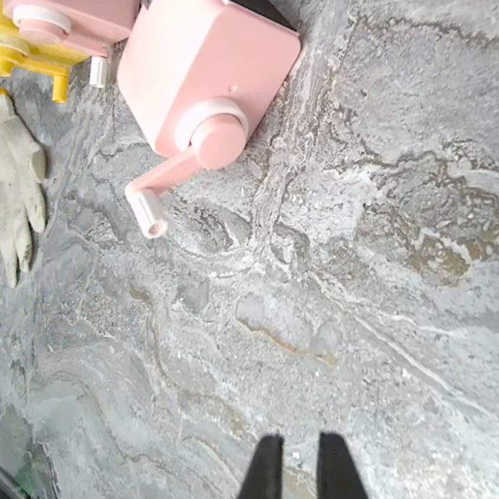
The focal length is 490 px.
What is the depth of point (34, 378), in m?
0.423
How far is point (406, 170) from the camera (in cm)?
19.4
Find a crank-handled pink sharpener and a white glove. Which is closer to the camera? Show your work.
Crank-handled pink sharpener: pixel (212, 49), depth ≈ 21.7 cm
White glove: pixel (14, 173), depth ≈ 49.1 cm
Comparison: 21.7 < 49.1
Answer: crank-handled pink sharpener
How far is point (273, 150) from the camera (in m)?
0.250
